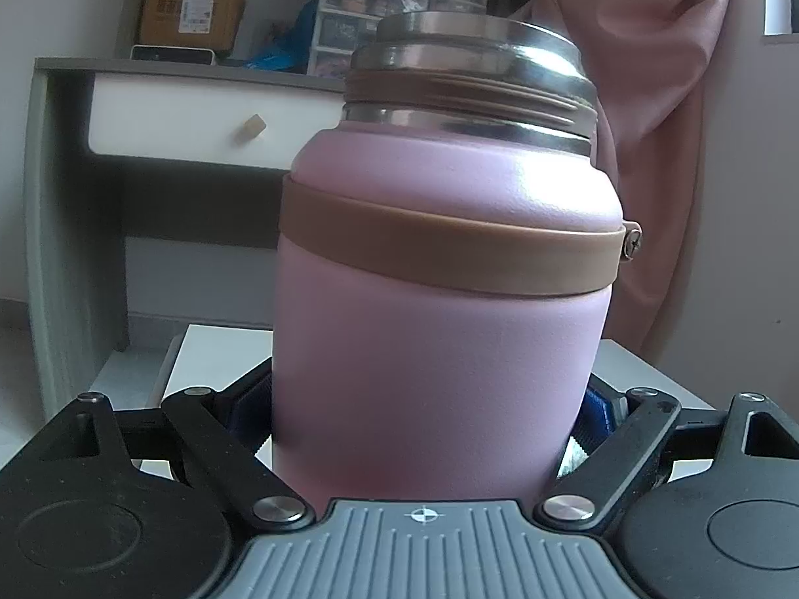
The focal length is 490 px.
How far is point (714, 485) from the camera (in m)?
0.061
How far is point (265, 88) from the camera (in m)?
0.684
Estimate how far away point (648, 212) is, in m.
0.886
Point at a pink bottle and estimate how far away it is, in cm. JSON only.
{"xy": [451, 242], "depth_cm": 7.5}
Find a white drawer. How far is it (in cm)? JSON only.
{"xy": [138, 115], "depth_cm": 63.8}
